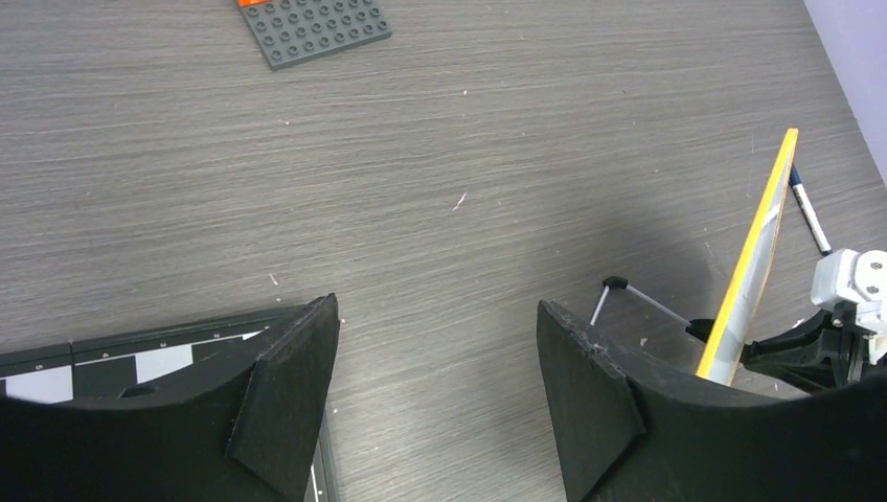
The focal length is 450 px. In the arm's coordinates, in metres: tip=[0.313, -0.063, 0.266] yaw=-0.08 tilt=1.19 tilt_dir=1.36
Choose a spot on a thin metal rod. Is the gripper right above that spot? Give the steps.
Thin metal rod: at (666, 311)
Going straight down, the gripper lands at: (351, 359)
Offset right in the picture ~ 0.336 m
Offset up in the picture ~ 0.056 m
Picture right, in the arm's axes = (cos(yaw), sin(yaw)) = (cos(-0.08), sin(-0.08)) = (0.997, -0.080)
Picture up, in the arm's axes = (-sin(yaw), cos(yaw)) = (0.080, 0.997)
Move = offset right * picture right + offset up * picture up = 0.336 * (0.997, -0.080) + 0.056 * (0.080, 0.997) = (0.339, 0.029) m
Target = tip + move = (0.313, -0.063) + (0.339, 0.029) = (0.652, -0.034) m
Distance to move = sqrt(0.339**2 + 0.029**2) = 0.340 m
Lined up (within 0.02 m)? 0.340 >= 0.02, so no
